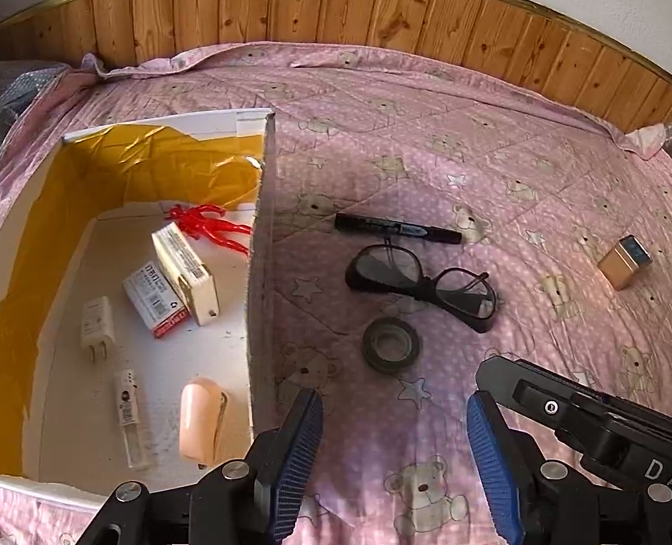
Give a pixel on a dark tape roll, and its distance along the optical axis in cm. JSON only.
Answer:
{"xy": [390, 346], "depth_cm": 30.1}

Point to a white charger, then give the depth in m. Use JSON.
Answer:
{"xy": [96, 327], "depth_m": 0.271}

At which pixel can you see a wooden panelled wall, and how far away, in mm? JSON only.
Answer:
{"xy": [332, 4], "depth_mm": 532}

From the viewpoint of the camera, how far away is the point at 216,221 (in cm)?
36.1

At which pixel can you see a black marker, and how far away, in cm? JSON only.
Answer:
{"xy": [397, 229], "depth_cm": 37.8}

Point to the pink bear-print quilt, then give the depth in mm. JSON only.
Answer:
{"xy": [516, 145], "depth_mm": 541}

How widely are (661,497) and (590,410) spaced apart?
0.052m

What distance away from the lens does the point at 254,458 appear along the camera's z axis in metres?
0.083

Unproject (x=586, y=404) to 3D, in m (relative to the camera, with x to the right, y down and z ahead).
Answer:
(0.084, 0.044, 0.100)

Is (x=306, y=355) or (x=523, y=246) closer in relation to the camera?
(x=306, y=355)

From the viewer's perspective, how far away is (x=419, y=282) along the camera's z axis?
1.077 feet

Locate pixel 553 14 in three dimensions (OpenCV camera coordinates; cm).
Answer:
(37.5, -49.9, 48.9)

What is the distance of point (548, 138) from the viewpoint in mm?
582

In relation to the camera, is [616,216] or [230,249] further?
[616,216]

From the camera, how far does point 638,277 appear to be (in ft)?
1.267

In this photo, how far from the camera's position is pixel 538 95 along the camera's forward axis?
62.5 cm

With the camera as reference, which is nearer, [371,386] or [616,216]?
[371,386]

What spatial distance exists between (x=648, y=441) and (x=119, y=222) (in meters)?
0.454

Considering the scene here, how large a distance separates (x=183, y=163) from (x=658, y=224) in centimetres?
72.2

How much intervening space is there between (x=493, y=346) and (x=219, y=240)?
27.5 cm

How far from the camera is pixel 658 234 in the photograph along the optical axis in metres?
0.458

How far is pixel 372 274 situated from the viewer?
0.343 metres

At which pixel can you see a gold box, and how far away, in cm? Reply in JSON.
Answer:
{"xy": [626, 262], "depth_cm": 34.9}
